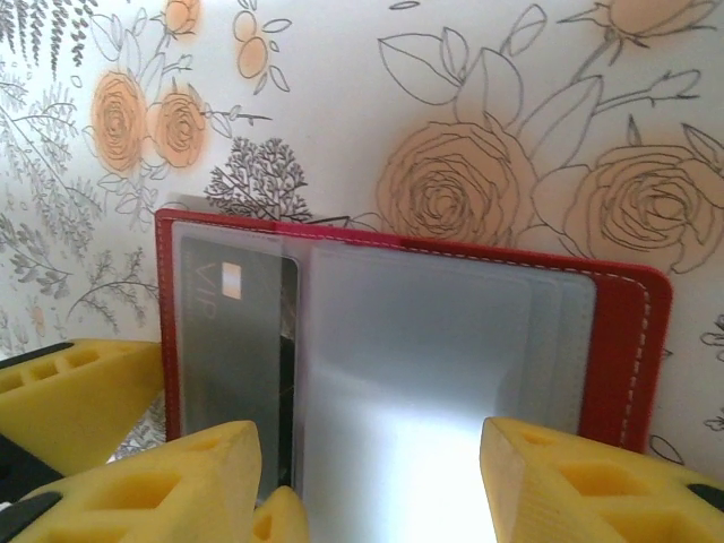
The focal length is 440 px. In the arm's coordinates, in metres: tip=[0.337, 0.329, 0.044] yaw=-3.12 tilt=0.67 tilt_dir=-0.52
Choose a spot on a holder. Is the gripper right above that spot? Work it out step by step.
Holder: at (628, 341)
Spot straight below the gripper: (418, 404)
Offset right in the image ~ 0.044 m
Offset up in the image ~ 0.022 m
Image right, in the arm's axes = (cos(yaw), sin(yaw)) = (cos(-3.12), sin(-3.12)) = (-1.000, -0.022)
Image up, in the arm's axes = (-sin(yaw), cos(yaw)) = (0.022, -1.000)
Move = offset right * image right + offset up * image up = 0.044 * (-1.000, -0.022) + 0.022 * (0.022, -1.000) = (-0.044, -0.023) m
Goal = tip + move = (0.337, 0.329) + (-0.044, -0.023) = (0.293, 0.306) m
Distance to move = sqrt((-0.044)**2 + (-0.023)**2) = 0.050 m
Lined up (within 0.02 m)? 0.050 >= 0.02, so no
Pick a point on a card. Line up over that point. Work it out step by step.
Card: at (227, 341)
Spot straight below the gripper: (418, 404)
Offset right in the image ~ -0.070 m
Offset up in the image ~ 0.007 m
Image right, in the arm's axes = (cos(yaw), sin(yaw)) = (cos(-3.12), sin(-3.12)) = (-1.000, -0.022)
Image up, in the arm's axes = (-sin(yaw), cos(yaw)) = (0.022, -1.000)
Move = offset right * image right + offset up * image up = -0.070 * (-1.000, -0.022) + 0.007 * (0.022, -1.000) = (0.070, -0.005) m
Goal = tip + move = (0.337, 0.329) + (0.070, -0.005) = (0.407, 0.324) m
Distance to move = sqrt(0.070**2 + (-0.005)**2) = 0.070 m
Lined up before moving (within 0.02 m)? 0.070 >= 0.02, so no
